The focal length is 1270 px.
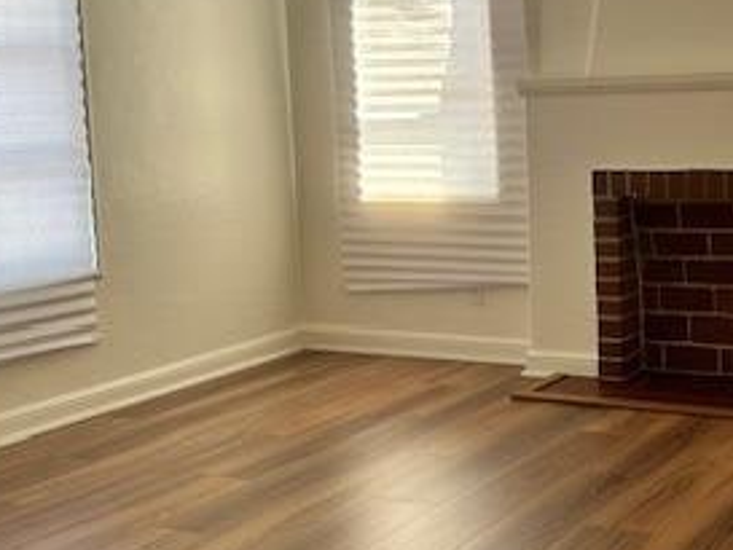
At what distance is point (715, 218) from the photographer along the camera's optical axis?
169 inches

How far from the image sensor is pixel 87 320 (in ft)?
14.5

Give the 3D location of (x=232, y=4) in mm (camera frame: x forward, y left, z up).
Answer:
(4961, 513, 1050)

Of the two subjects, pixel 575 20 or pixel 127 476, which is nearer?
pixel 127 476

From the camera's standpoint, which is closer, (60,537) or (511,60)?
(60,537)

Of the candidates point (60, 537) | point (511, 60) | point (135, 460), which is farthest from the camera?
point (511, 60)

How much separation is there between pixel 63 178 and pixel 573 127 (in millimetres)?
1726

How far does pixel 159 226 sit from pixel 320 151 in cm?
83

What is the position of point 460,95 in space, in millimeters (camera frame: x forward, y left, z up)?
(4733, -354, 676)

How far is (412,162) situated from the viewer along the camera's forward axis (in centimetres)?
489

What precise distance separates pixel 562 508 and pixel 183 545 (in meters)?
0.93

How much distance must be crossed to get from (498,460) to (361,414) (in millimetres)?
736

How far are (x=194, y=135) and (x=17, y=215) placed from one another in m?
0.88

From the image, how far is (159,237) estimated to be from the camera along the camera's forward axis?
4.69 m

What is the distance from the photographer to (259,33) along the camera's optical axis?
509 centimetres

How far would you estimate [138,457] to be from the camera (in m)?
3.93

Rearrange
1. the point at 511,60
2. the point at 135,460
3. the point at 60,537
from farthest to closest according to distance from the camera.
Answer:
the point at 511,60, the point at 135,460, the point at 60,537

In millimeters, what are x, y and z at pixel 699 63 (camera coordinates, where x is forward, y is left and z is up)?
(4228, -1139, 727)

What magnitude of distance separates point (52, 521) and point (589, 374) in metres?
1.96

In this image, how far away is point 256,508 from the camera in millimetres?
3367

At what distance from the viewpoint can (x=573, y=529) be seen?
9.94 feet

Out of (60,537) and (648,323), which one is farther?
(648,323)

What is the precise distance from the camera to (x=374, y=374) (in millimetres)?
4830
